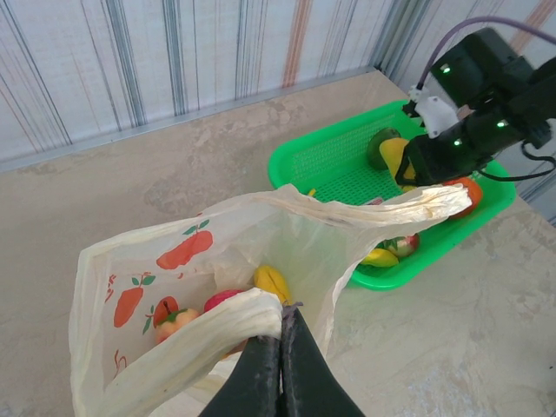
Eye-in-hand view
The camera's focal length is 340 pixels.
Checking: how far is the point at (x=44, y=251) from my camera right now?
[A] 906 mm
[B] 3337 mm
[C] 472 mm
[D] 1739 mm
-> [C] 472 mm
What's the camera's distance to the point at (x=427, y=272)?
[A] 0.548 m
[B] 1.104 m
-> [A] 0.548 m
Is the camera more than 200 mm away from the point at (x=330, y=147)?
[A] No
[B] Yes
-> [B] Yes
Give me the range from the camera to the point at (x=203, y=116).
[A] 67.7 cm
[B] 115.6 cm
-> [A] 67.7 cm
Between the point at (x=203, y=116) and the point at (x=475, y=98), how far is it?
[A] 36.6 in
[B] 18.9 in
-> [B] 18.9 in
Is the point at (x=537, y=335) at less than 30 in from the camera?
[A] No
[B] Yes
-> [B] Yes
